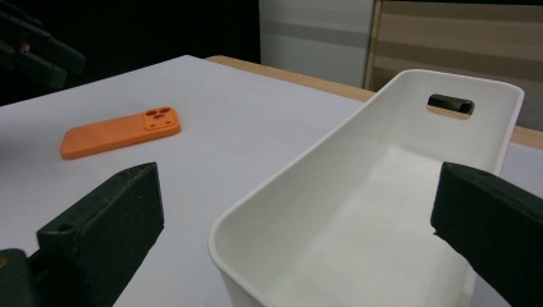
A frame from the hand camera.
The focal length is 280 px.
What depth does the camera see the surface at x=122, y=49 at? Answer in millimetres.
1093 mm

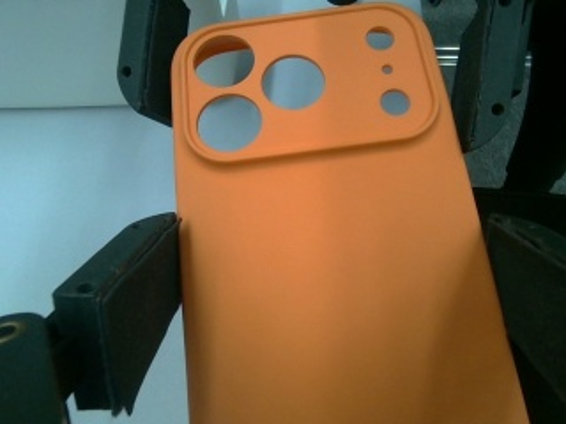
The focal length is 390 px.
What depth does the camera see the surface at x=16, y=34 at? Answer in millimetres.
226 mm

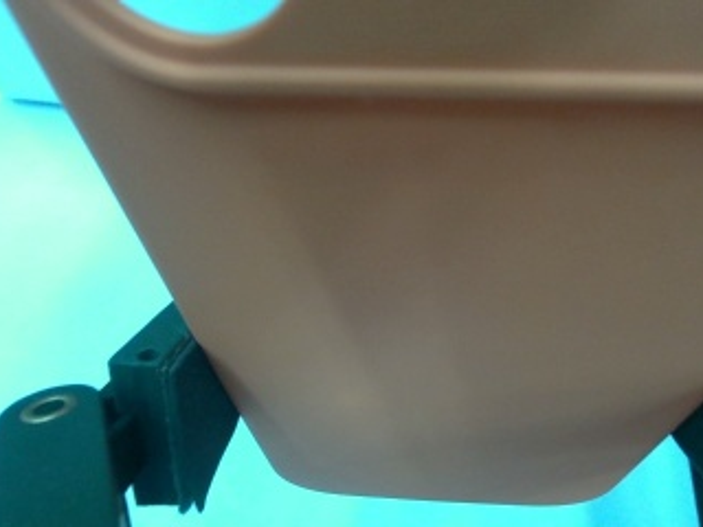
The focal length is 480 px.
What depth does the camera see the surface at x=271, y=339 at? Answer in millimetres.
69 mm

